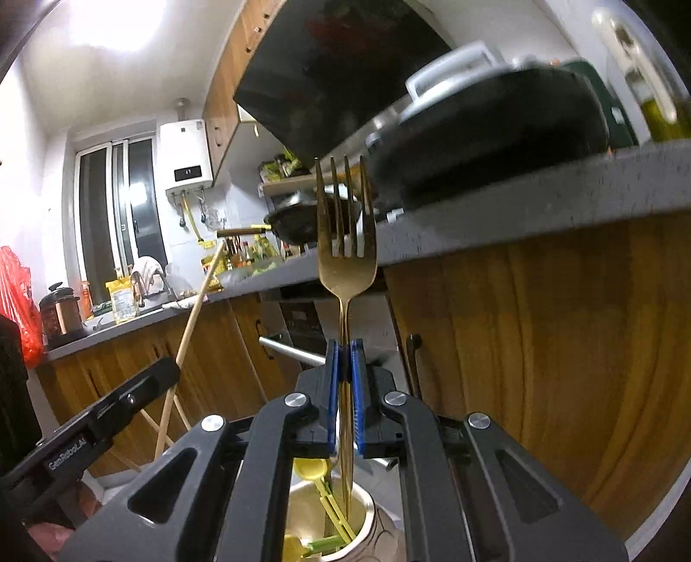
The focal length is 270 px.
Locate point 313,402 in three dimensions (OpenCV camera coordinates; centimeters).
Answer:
(-0.9, 3.9, 8.1)

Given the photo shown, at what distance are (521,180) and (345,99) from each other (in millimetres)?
913

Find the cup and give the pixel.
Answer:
(367, 523)

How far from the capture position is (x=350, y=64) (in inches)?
26.84

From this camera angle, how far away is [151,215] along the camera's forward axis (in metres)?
1.552

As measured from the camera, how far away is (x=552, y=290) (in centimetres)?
17.4

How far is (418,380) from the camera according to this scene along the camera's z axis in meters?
0.340

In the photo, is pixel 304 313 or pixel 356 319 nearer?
pixel 356 319

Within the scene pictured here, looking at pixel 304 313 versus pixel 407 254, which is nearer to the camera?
pixel 407 254

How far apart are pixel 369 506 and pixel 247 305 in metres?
1.171

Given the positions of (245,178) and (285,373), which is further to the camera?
(245,178)

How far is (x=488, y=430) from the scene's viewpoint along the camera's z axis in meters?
0.061

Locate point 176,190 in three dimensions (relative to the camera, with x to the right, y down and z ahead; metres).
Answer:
(-1.116, -0.624, 1.455)

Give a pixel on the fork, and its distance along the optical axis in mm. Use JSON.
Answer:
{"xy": [346, 264], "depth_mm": 116}

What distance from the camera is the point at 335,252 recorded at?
12.2 cm

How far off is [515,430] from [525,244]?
213mm

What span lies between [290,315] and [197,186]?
1457 mm

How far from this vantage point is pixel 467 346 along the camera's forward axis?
263 millimetres

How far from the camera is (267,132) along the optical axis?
1.176 meters
